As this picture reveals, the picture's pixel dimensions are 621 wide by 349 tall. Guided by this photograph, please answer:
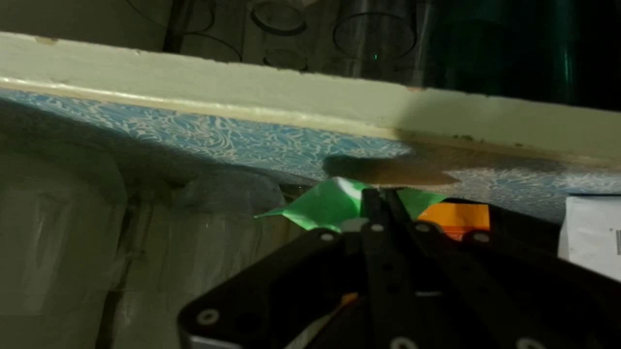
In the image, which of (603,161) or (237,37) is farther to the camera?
(237,37)

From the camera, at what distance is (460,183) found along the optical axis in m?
0.227

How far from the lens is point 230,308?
0.287 ft

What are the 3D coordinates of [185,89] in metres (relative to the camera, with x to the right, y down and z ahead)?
(-0.053, -0.036, 0.148)

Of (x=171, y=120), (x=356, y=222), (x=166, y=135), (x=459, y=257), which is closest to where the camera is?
(x=459, y=257)

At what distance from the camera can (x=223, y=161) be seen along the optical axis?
0.247 meters

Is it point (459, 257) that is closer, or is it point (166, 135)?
point (459, 257)

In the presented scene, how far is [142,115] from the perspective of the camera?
16.8 centimetres

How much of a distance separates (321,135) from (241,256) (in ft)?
0.439

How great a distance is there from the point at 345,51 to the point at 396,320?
14.85 inches

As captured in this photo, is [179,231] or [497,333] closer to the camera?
[497,333]

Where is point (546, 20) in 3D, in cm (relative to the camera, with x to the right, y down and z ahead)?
(22.8, -15.2, 34.7)

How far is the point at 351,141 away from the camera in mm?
167

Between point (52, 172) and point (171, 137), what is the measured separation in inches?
3.96

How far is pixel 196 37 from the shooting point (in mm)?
420

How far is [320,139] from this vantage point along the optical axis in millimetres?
171

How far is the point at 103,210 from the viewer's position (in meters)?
0.278

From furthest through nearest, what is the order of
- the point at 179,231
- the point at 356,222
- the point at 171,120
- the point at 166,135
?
the point at 179,231
the point at 166,135
the point at 171,120
the point at 356,222

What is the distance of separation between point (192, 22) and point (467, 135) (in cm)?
35.5

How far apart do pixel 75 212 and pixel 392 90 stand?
0.235 m

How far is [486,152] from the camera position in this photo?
6.30 inches

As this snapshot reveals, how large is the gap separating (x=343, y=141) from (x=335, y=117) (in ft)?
0.076

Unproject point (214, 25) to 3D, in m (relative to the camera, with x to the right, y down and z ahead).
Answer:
(-0.113, -0.173, 0.409)
